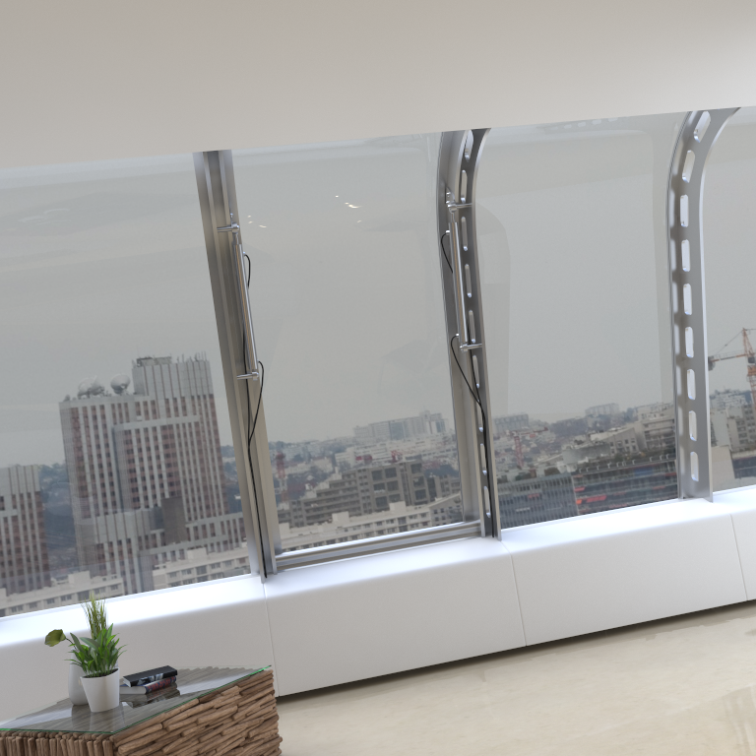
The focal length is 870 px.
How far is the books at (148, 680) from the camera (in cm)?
416.4
